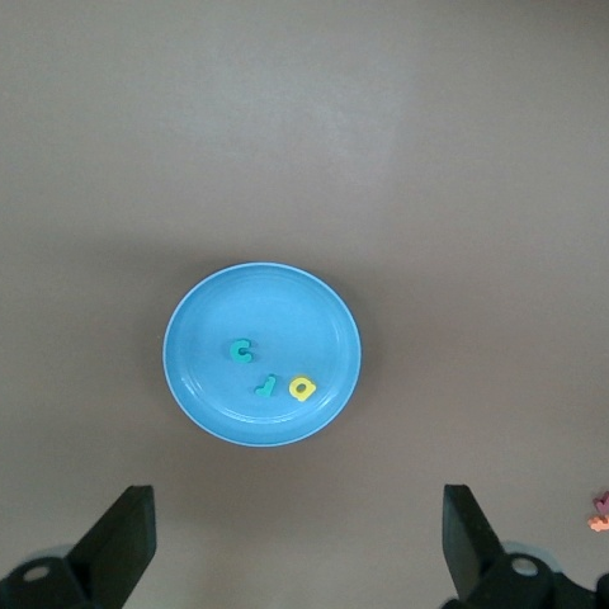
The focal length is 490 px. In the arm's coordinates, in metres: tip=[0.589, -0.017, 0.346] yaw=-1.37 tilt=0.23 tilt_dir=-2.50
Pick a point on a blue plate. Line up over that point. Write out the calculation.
Blue plate: pixel (269, 307)
Spot straight below the gripper: (286, 274)
Error right in the picture ≈ -0.019 m
Error up in the picture ≈ -0.036 m
Picture right, in the arm's axes = (cos(yaw), sin(yaw)) = (cos(-1.37), sin(-1.37)) = (0.199, -0.980)
Picture up, in the arm's axes = (-sin(yaw), cos(yaw)) = (0.980, 0.199)
Move = error right * picture right + error up * picture up = -0.019 * (0.199, -0.980) + (-0.036) * (0.980, 0.199) = (-0.039, 0.011) m
Goal = tip + move = (0.589, -0.017) + (-0.039, 0.011) = (0.550, -0.006) m
Length of the move = sqrt((-0.039)^2 + 0.011^2) = 0.041 m
Lined up before moving (within 0.02 m)? 0.041 >= 0.02, so no
